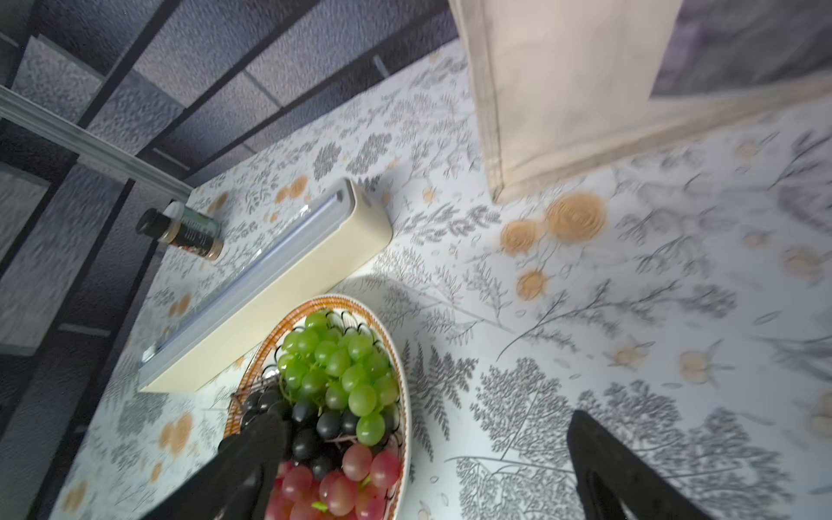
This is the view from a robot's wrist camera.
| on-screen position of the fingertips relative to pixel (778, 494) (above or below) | above |
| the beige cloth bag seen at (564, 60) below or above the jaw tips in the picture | above |
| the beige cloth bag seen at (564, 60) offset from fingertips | 0.077m to the right, 0.109m up, 0.124m forward |
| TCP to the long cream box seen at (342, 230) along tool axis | 0.186m |
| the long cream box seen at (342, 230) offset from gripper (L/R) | 0.073m to the left |
